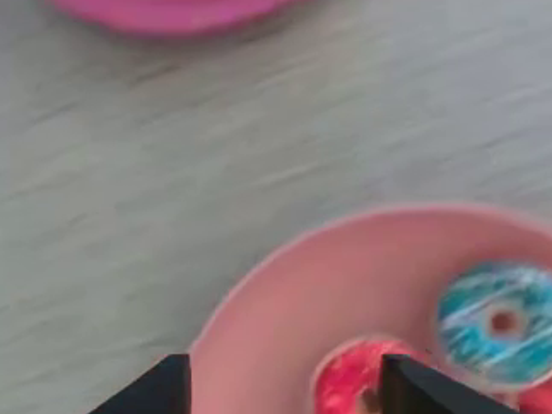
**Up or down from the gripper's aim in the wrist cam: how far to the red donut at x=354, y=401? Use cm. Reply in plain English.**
5.6cm down in the wrist view.

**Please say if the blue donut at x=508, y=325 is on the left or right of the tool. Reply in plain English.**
Right, that's it.

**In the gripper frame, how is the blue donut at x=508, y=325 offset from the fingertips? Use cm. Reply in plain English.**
It's 8.5cm to the right, 2.5cm down and 8.7cm forward.

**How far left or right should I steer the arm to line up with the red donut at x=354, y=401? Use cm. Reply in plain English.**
Just about 3.1cm to the right.

